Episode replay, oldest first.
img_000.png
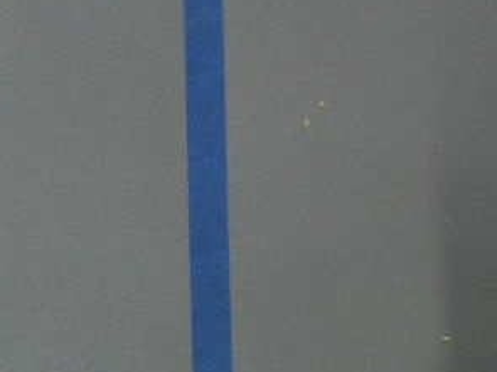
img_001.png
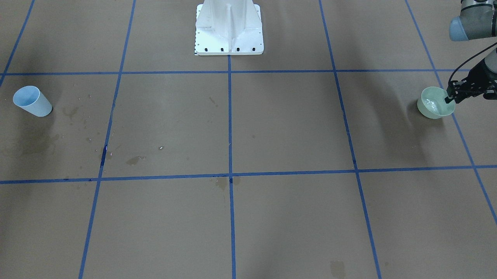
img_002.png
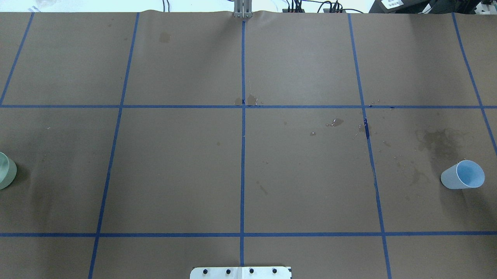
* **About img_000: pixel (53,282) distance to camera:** 20.4 cm
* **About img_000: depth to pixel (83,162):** 20.4 cm
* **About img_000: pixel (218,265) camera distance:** 20.2 cm
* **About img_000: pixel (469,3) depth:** 20.1 cm
